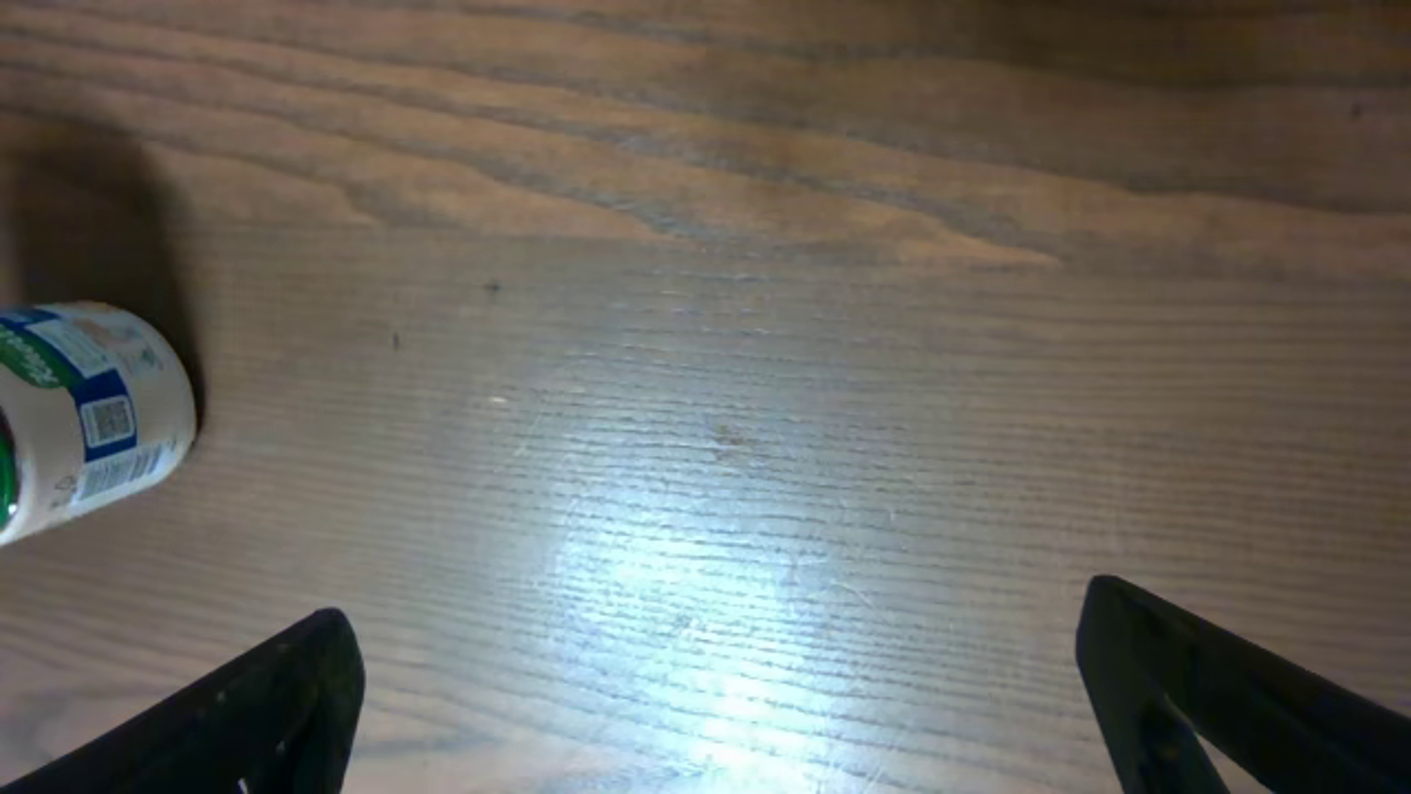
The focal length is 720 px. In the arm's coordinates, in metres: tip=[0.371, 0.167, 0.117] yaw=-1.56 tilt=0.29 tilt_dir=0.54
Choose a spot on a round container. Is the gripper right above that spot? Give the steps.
Round container: pixel (95, 387)
Where the gripper would land: (764, 437)
Error right in the picture ≈ -0.193 m
Error up in the picture ≈ 0.016 m
Picture right, in the arm's axes = (cos(yaw), sin(yaw)) = (cos(-1.56), sin(-1.56)) = (0.011, -1.000)
Picture up, in the arm's axes = (-sin(yaw), cos(yaw)) = (1.000, 0.011)
Move = error right * picture right + error up * picture up = -0.193 * (0.011, -1.000) + 0.016 * (1.000, 0.011) = (0.014, 0.193) m
Goal = tip + move = (0.371, 0.167) + (0.014, 0.193) = (0.385, 0.360) m
Distance to move = sqrt(0.014^2 + 0.193^2) = 0.194 m
Lined up (within 0.02 m)? 0.194 >= 0.02, so no
